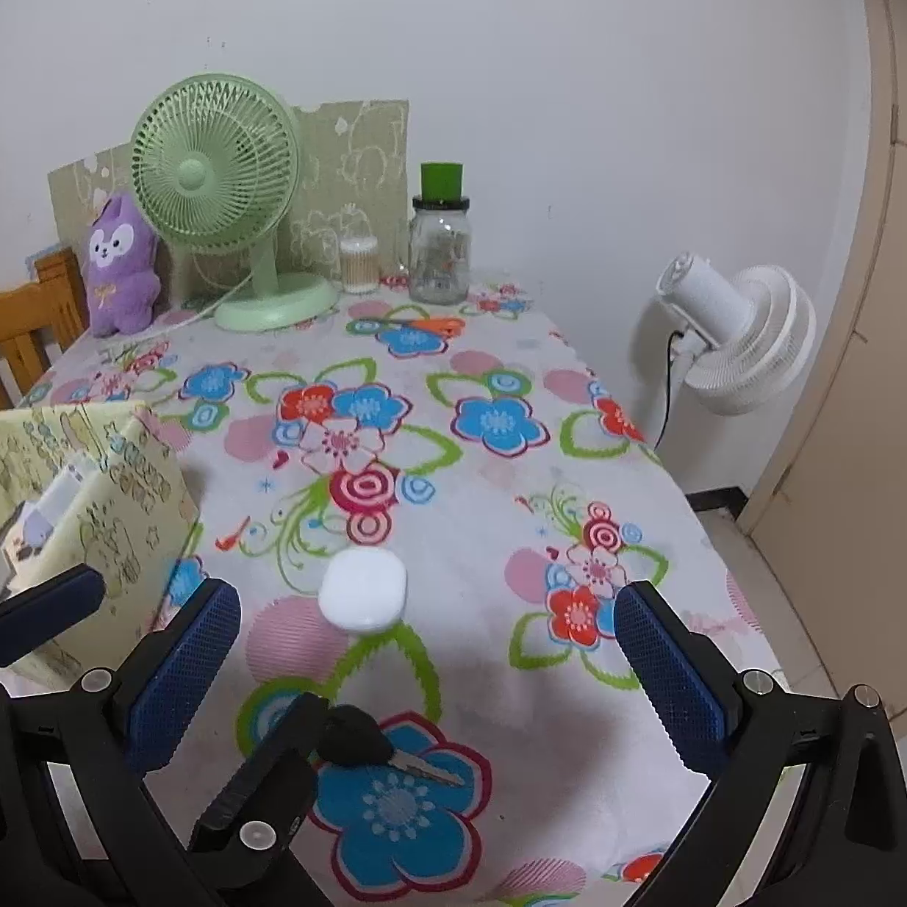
How broad is the white rounded case in inches?
I'd say 1.9 inches.
the green fan at column 222, row 193 vs the black car key, which is further away
The more distant is the green fan.
So how far away from us is the white fan at column 739, row 328 in this picture in inches?
Estimated at 22.5 inches.
i need the depth for the cotton swab pot
Give it in inches.
I'd say 23.0 inches.
I need to know which of the white rounded case and the purple plush toy is farther from the camera.
The purple plush toy is deeper.
